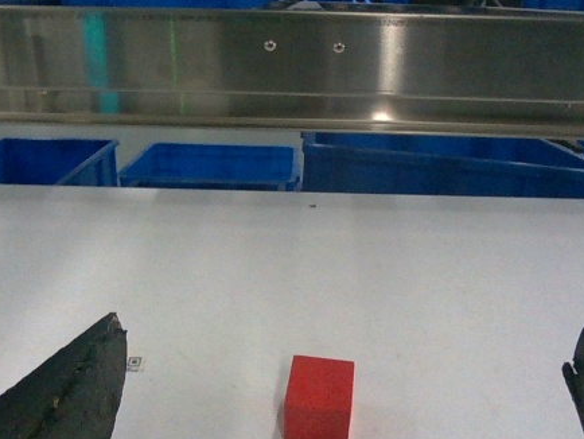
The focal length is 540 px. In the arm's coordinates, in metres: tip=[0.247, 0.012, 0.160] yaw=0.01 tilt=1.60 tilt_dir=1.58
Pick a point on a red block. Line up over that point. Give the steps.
Red block: pixel (318, 406)
Spot straight below the gripper: below the image
Gap right in the image ≈ 0.000 m
Gap up in the image ≈ 0.122 m
Image right, in the arm's axes = (cos(yaw), sin(yaw)) = (cos(0.01), sin(0.01)) = (1.000, 0.010)
Image up, in the arm's axes = (-sin(yaw), cos(yaw)) = (-0.010, 1.000)
Move = gap right × image right + gap up × image up = 0.000 × (1.000, 0.010) + 0.122 × (-0.010, 1.000) = (-0.001, 0.122) m
New position = tip + move = (0.247, 0.012) + (-0.001, 0.122) = (0.246, 0.134) m
Distance to move = √((-0.001)² + 0.122²) = 0.122 m
Lined up to begin with (within 0.02 m)? 0.122 ≥ 0.02, so no
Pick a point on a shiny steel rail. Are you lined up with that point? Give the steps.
Shiny steel rail: pixel (499, 70)
Spot straight below the gripper: below the image
Gap right in the image ≈ 0.153 m
Gap up in the image ≈ 0.383 m
Image right, in the arm's axes = (cos(yaw), sin(yaw)) = (cos(0.01), sin(0.01)) = (1.000, 0.010)
Image up, in the arm's axes = (-sin(yaw), cos(yaw)) = (-0.010, 1.000)
Move = gap right × image right + gap up × image up = 0.153 × (1.000, 0.010) + 0.383 × (-0.010, 1.000) = (0.149, 0.385) m
New position = tip + move = (0.247, 0.012) + (0.149, 0.385) = (0.396, 0.397) m
Distance to move = √(0.149² + 0.385²) = 0.413 m
Lined up (within 0.02 m)? 0.413 ≥ 0.02, so no
